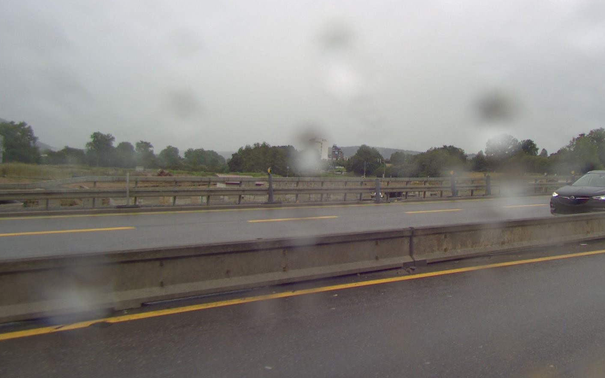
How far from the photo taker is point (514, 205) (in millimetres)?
16304

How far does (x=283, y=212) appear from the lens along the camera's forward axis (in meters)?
13.3

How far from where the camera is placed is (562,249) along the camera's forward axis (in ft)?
24.7

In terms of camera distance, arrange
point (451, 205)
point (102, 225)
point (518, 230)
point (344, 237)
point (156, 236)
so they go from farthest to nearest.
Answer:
point (451, 205)
point (102, 225)
point (156, 236)
point (518, 230)
point (344, 237)

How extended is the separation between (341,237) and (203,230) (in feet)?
15.1

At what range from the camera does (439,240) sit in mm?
6841

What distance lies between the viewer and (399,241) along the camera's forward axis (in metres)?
6.46

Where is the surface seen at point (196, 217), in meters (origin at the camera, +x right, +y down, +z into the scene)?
(-3.00, 0.76, 12.32)

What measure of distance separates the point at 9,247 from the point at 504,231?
28.6 feet

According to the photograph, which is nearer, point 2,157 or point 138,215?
point 2,157

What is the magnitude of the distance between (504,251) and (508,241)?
0.98 feet

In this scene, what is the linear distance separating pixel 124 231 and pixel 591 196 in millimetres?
11566

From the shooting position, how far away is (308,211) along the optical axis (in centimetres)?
1388

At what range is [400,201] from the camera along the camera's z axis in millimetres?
17944

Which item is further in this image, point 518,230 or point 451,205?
point 451,205

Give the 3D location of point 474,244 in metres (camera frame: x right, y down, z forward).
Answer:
(3.04, 0.94, 7.24)

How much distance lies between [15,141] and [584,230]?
11.3 meters

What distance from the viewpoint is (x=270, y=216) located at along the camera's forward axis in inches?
485

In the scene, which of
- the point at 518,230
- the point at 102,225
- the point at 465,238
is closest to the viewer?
the point at 465,238

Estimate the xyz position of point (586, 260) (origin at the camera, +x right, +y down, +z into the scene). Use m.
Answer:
(6.32, 1.54, 8.94)

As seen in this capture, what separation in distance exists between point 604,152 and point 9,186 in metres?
17.4

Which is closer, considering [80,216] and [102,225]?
[102,225]

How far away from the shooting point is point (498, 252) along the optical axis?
7434mm
